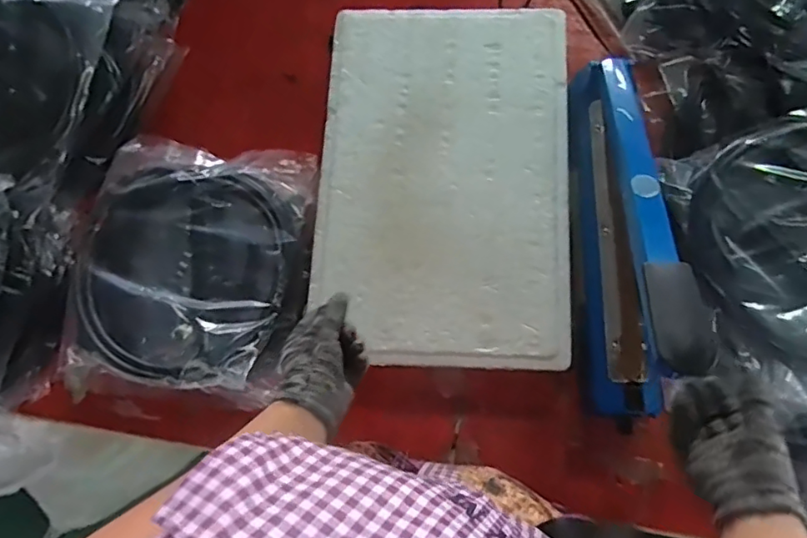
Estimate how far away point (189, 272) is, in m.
0.59
